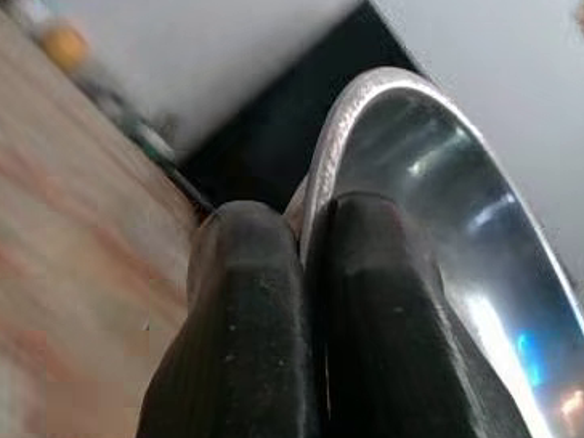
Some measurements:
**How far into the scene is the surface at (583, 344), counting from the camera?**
approximately 0.227 m

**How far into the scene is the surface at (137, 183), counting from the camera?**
approximately 0.798 m

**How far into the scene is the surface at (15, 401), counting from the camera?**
approximately 0.314 m

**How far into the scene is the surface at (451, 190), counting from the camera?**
approximately 0.204 m

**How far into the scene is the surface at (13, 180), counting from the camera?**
approximately 0.492 m

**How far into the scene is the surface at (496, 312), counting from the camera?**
approximately 0.223 m

